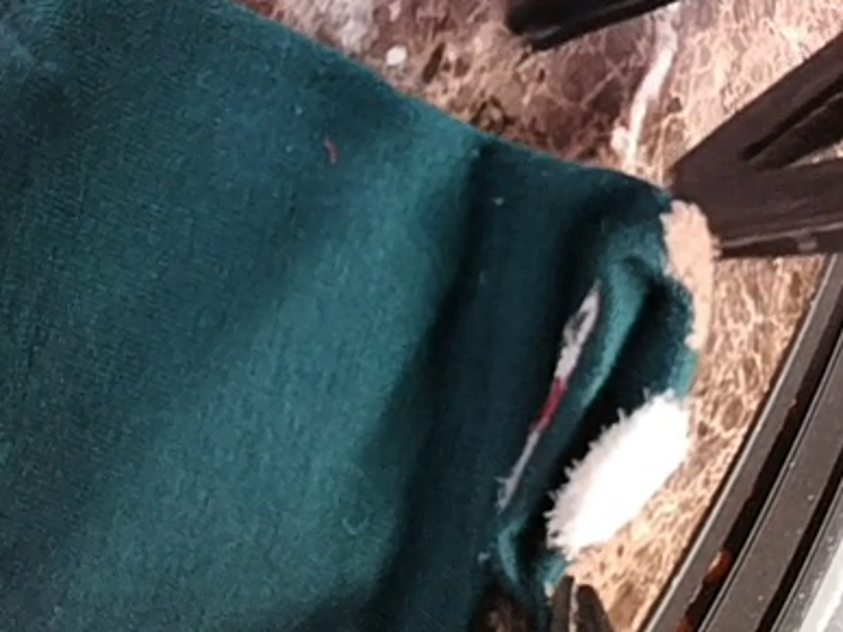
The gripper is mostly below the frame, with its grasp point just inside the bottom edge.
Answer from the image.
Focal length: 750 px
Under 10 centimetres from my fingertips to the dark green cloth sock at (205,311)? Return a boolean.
true
